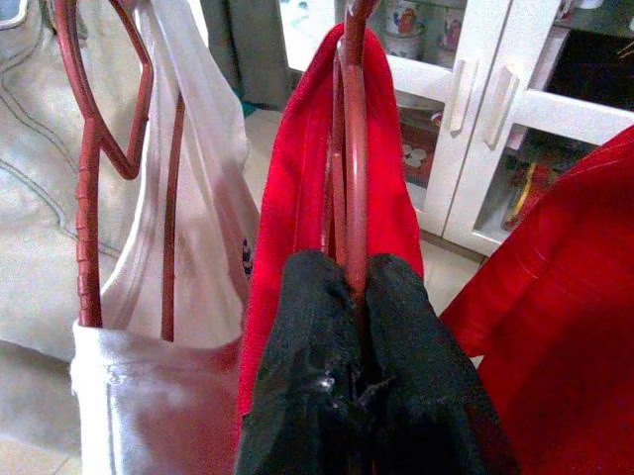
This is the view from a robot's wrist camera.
[request] how far between the spot at pixel (350, 373) and the spot at pixel (361, 229)
(in inches) Answer in JSON.
[reply] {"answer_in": 1.4}
[request] how far between the spot at pixel (472, 35) and the spot at pixel (552, 116)
(in inches) Answer in JSON.
[reply] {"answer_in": 7.2}
[request] how far between the spot at pixel (463, 230) and the spot at pixel (369, 382)
(in inches) Answer in JSON.
[reply] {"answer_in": 36.6}
[request] Pick the nearer of the spot at pixel (361, 229) and the spot at pixel (350, 373). Answer in JSON.
[reply] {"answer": "spot at pixel (350, 373)"}
[request] Tell me the distance between the camera and the spot at pixel (472, 35). (in inches) Answer in JSON.
[reply] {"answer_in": 24.0}
[request] Could you estimate how far the spot at pixel (463, 230) is from the camera (inches)? Answer in JSON.
[reply] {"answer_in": 36.8}
[request] Give me the range from the camera to the spot at pixel (369, 382). (in inches) Answer in JSON.
[reply] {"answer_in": 2.6}
[request] The spot at pixel (505, 155) and the spot at pixel (552, 116): which is further from the camera? Answer in JSON.
[reply] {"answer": "spot at pixel (505, 155)"}
